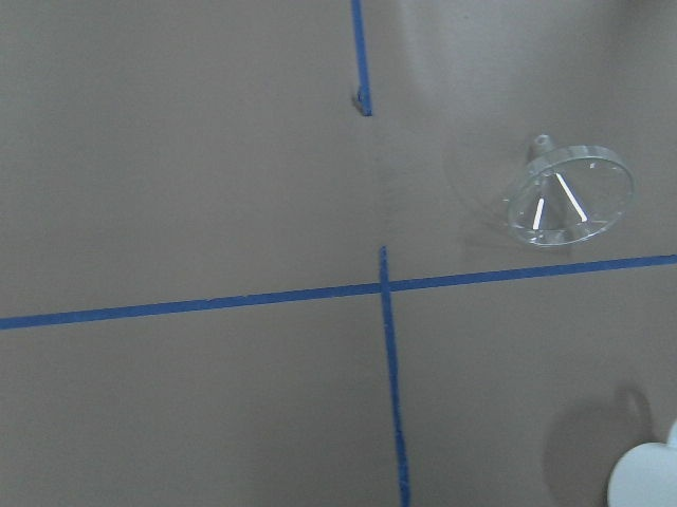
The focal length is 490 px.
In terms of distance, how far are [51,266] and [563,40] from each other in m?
0.575

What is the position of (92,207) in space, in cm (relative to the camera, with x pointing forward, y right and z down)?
(45.9, -23.0, -4.5)

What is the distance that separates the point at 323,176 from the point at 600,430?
366 millimetres

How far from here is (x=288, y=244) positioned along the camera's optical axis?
1.549 feet

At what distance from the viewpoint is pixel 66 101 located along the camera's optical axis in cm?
47.1

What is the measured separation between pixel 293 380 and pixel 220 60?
1.064ft

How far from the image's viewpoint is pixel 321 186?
48.5cm

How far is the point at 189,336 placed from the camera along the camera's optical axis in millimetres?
450

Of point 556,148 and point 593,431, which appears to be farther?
point 556,148

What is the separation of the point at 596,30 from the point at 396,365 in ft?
1.430

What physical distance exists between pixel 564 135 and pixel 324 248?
28.6 cm

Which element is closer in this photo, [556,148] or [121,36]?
[121,36]

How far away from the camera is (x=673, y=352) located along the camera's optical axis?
49.5 centimetres

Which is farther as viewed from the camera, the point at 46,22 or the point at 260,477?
the point at 46,22

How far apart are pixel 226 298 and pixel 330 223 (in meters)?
0.122

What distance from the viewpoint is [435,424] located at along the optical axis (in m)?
0.459

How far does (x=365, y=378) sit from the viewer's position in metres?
0.460

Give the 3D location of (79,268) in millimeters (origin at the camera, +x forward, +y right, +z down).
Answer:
(449, -237, 12)

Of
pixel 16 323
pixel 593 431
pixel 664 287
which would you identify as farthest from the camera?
pixel 664 287

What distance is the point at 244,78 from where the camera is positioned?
1.621 feet

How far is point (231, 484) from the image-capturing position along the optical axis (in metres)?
0.433

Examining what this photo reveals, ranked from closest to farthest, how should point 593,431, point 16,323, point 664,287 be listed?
point 16,323
point 593,431
point 664,287

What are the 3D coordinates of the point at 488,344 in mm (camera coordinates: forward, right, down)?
(477, 145, 87)
